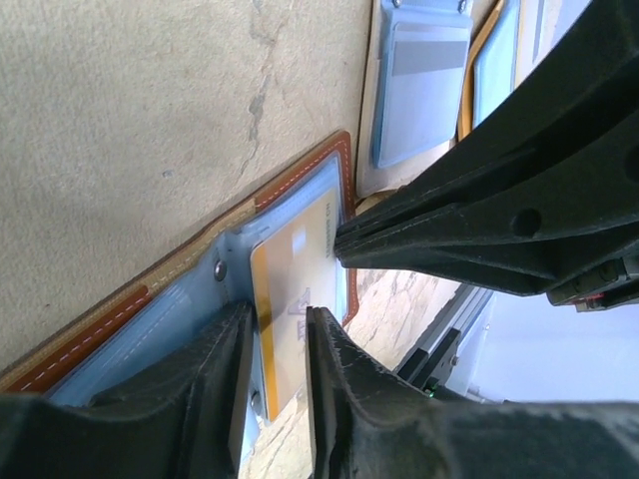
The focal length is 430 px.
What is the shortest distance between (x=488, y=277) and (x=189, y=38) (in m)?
0.134

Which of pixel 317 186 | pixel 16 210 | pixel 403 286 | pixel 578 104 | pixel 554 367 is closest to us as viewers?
pixel 16 210

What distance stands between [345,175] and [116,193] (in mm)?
100

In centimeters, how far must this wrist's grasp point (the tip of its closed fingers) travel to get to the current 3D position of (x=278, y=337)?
1.7

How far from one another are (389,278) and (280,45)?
0.176 meters

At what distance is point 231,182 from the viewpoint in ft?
0.426

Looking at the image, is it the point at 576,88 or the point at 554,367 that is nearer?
the point at 576,88

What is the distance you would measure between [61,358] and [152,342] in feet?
0.077

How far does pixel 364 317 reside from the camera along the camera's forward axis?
0.851 ft

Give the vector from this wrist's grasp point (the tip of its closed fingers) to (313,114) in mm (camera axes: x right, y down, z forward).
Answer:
(12, -70, 6)

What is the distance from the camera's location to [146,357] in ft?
0.382

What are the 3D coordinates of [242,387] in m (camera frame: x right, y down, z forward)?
(-0.023, 0.043, 0.123)

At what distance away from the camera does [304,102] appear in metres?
0.147

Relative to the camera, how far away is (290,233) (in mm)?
148

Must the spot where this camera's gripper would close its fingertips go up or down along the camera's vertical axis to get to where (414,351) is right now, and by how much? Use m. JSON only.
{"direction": "down", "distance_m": 0.078}

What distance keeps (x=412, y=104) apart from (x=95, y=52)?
145mm

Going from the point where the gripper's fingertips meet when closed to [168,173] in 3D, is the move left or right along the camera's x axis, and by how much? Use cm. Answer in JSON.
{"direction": "left", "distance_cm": 2.5}

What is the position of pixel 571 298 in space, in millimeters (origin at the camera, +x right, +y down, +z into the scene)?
(89, 21, 154)

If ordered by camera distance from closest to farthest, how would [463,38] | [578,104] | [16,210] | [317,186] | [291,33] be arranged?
[16,210] → [578,104] → [291,33] → [317,186] → [463,38]

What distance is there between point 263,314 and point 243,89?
0.074 meters

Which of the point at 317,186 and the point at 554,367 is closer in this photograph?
the point at 317,186

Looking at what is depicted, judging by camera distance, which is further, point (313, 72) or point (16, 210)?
point (313, 72)

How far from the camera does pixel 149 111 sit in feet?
0.329

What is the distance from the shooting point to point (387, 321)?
0.297 metres

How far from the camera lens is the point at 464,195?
14.1 cm

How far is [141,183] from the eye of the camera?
105 millimetres

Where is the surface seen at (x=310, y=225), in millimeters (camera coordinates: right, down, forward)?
(-4, -5, 159)
